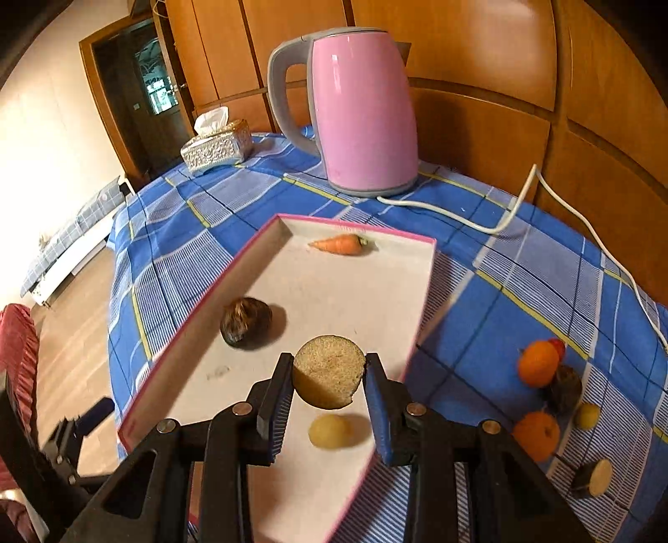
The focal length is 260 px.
Question: Pixel (167, 422) — depth? Reply in plain English.
Answer: The distance from the camera to pixel (167, 422) comes out to 6.5 centimetres.

Question: How far does pixel (295, 82) lie from the point of view of this shot? Reply in plain English.
Answer: From the lens, pixel (295, 82) is about 51.1 centimetres away.

Question: Estimate the distance between the camera and pixel (347, 440). Reply in plain English.
Answer: The distance from the camera to pixel (347, 440) comes out to 14.0 centimetres.

Question: Please compute the straight-line distance between pixel (407, 220) and pixel (282, 241). Reply in plain English.
Answer: The straight-line distance between pixel (407, 220) and pixel (282, 241) is 15.5 centimetres.

Question: Give an estimate of the distance between pixel (358, 404) and pixel (295, 82). Reply in plain English.
Answer: The 3D distance between pixel (358, 404) and pixel (295, 82) comes to 72.7 centimetres.

